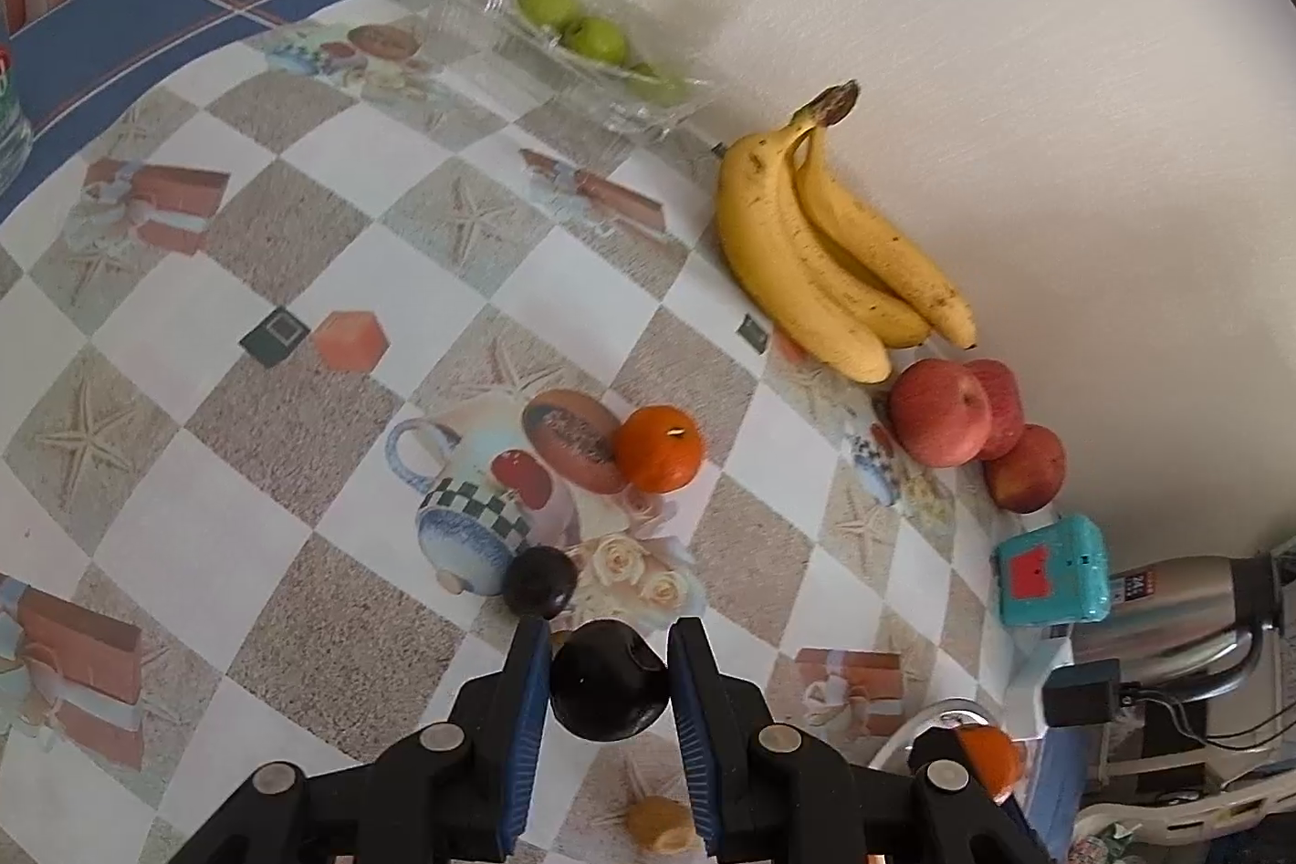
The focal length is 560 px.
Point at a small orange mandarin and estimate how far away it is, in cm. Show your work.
Position in the image: (662, 444)
Endpoints: (634, 411), (683, 485)
Apparent size = √((683 - 634)² + (485 - 411)²) = 89 px
True size ≈ 3.5 cm
Distance = focal length × true size / apparent size = 560 × 3.5 / 89 = 22.0 cm
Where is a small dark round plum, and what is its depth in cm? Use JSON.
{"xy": [611, 683], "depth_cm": 11.0}
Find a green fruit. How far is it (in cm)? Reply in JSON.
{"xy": [595, 36], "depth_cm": 28.5}
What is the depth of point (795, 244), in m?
0.302
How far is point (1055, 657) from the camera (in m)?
0.340
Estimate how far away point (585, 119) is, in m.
0.303
